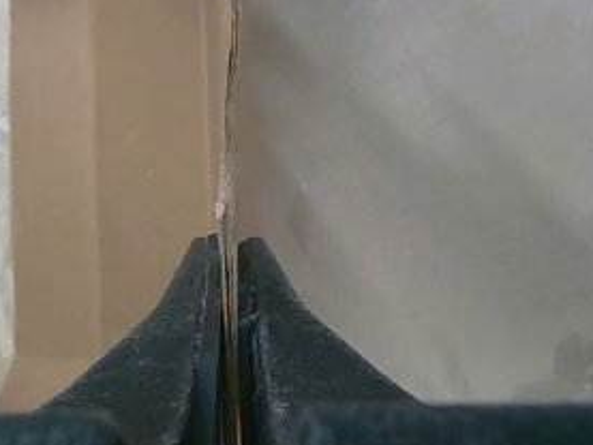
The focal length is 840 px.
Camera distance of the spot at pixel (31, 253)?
About 0.359m.

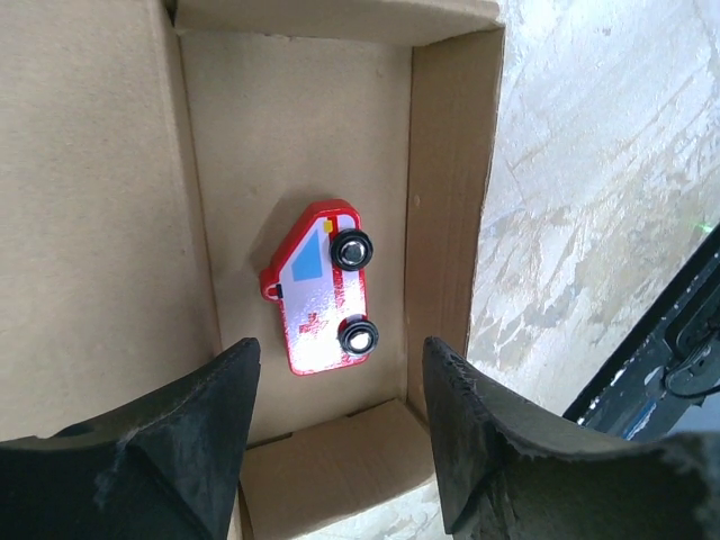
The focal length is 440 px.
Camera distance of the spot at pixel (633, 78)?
About 0.230m.

